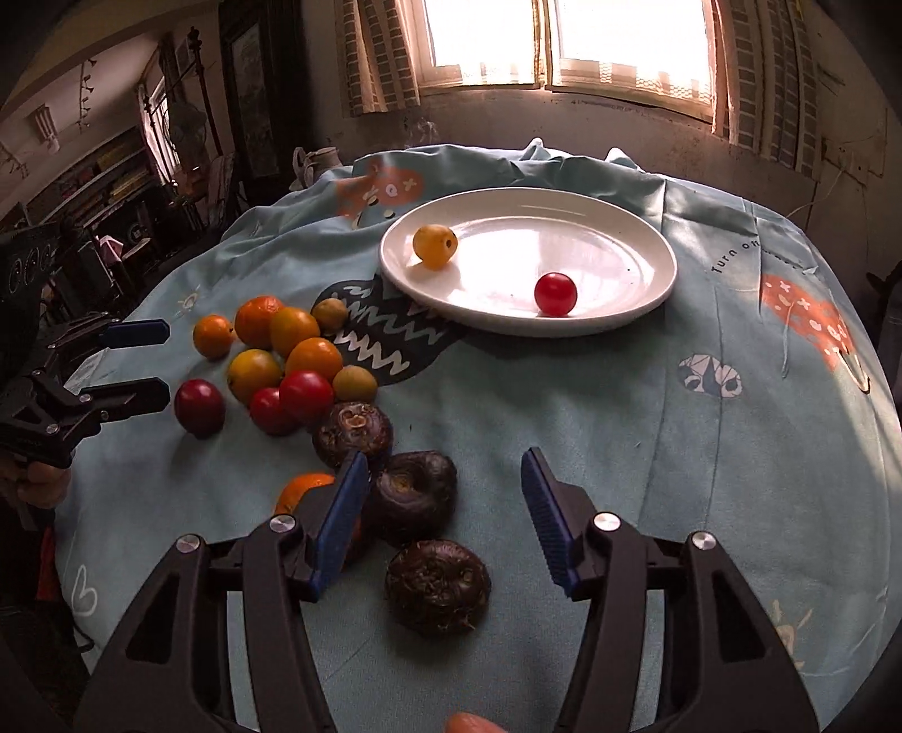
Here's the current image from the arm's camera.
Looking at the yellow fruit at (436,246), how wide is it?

3.8 cm

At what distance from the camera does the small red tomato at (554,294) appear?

21.8 cm

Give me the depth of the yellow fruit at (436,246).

27.7 cm

